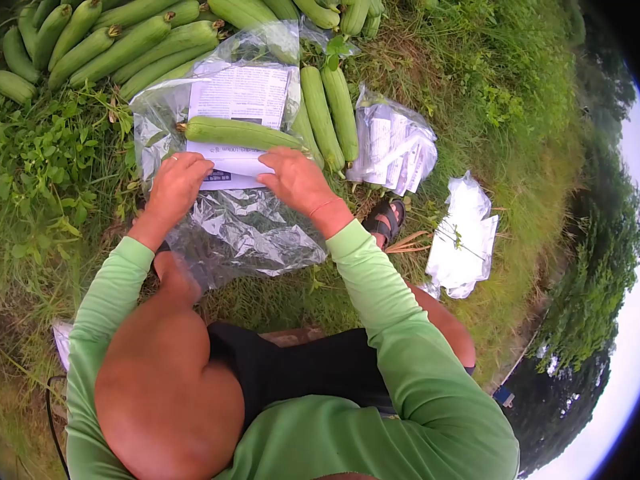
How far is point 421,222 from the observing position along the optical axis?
773 millimetres

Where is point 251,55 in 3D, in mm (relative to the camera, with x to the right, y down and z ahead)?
(-125, -370, 374)

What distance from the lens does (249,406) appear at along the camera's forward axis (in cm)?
24.5

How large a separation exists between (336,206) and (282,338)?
0.343 metres

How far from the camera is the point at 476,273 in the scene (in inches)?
40.17

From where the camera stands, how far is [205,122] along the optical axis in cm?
37.8

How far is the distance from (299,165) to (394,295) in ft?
0.788

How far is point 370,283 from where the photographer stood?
346 millimetres

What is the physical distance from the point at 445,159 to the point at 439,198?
0.131 meters

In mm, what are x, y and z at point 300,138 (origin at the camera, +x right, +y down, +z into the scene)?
(-39, -221, 502)

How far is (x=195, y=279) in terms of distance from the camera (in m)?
0.485

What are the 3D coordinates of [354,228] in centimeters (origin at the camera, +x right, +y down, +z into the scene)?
(5.4, -1.8, 37.8)

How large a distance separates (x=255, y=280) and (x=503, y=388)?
3310 millimetres

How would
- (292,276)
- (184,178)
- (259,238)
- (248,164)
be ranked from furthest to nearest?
(292,276) > (259,238) > (248,164) > (184,178)

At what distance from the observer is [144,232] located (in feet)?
1.011

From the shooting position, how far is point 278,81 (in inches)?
16.86

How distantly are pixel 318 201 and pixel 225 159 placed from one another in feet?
0.769

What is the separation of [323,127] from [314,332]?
47.8cm

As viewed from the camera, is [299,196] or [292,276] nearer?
[299,196]

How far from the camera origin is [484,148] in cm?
85.3

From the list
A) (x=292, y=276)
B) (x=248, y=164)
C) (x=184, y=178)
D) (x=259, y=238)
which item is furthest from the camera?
(x=292, y=276)

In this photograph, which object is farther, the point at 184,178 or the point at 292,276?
the point at 292,276
